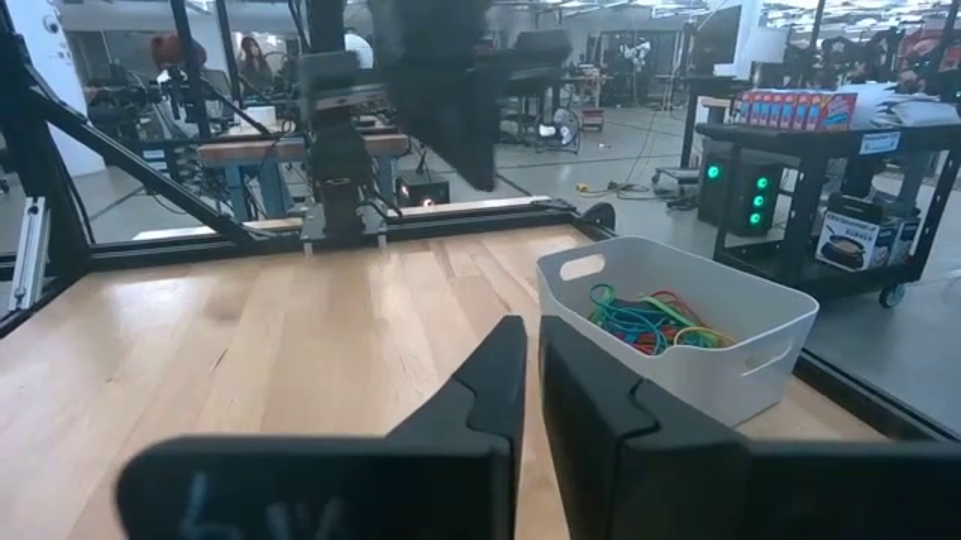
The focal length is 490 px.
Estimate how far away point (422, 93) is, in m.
0.300
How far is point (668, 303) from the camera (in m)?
0.466
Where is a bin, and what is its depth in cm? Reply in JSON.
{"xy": [729, 380], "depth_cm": 31.4}
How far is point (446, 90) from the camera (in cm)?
30.3
